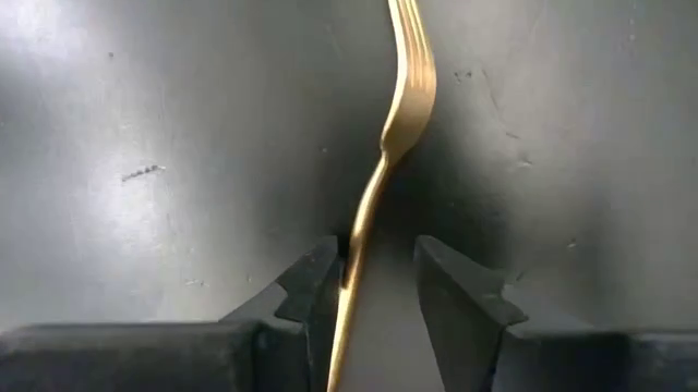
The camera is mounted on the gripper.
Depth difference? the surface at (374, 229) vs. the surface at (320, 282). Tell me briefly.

The surface at (374, 229) sits 4 cm further back.

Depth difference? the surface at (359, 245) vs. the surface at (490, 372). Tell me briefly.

The surface at (359, 245) sits 4 cm further back.

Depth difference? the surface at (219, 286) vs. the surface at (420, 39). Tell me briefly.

The surface at (219, 286) sits 3 cm further back.

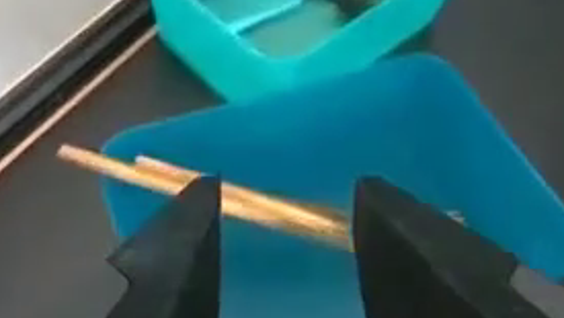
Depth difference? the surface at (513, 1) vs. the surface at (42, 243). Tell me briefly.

The surface at (513, 1) sits 15 cm further back.

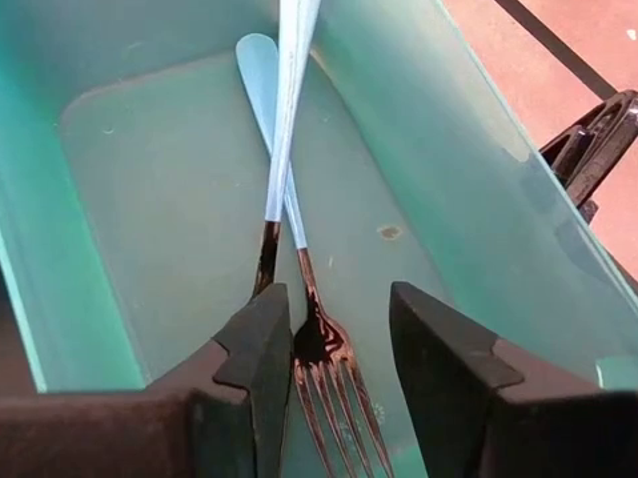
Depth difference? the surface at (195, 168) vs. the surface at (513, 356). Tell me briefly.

The surface at (195, 168) sits 9 cm further back.

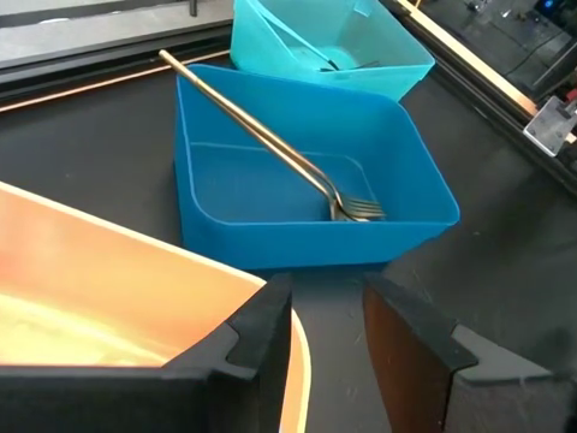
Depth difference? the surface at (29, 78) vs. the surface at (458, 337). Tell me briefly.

The surface at (29, 78) sits 20 cm further back.

